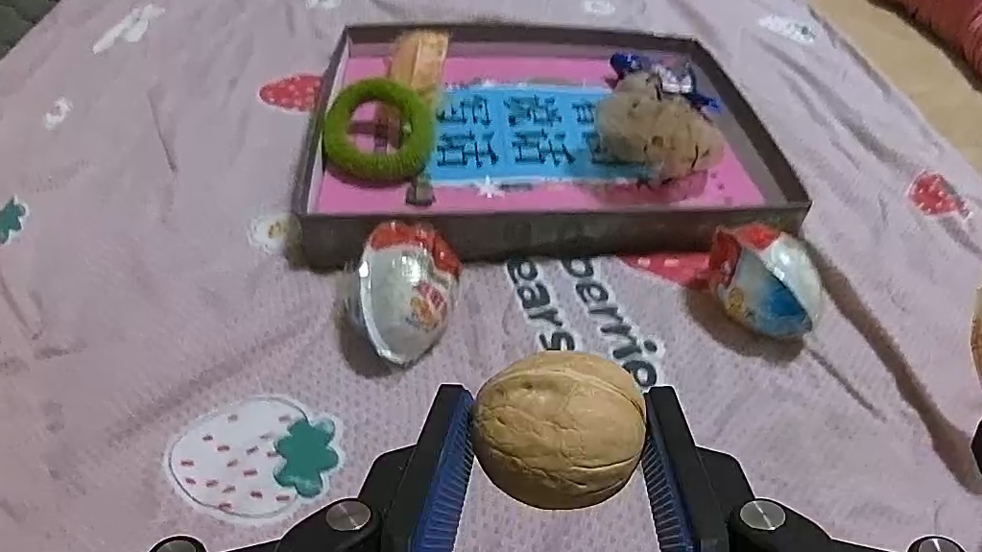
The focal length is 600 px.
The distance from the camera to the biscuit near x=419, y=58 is 41.0 cm.
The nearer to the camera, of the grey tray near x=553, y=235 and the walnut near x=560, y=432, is the walnut.
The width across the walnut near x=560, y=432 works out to 3.2 cm.
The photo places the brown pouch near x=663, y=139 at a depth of 35.1 cm.
